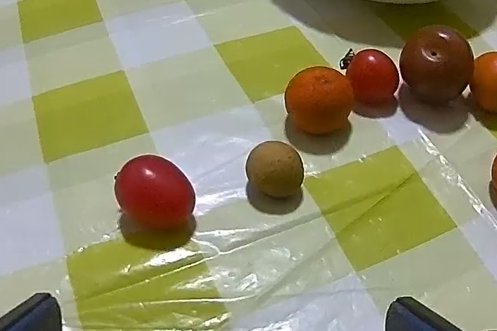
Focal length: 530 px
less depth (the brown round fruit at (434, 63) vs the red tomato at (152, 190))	red tomato
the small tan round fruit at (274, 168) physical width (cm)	2.6
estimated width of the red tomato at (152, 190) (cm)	3.5
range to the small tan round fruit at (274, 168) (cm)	22.8
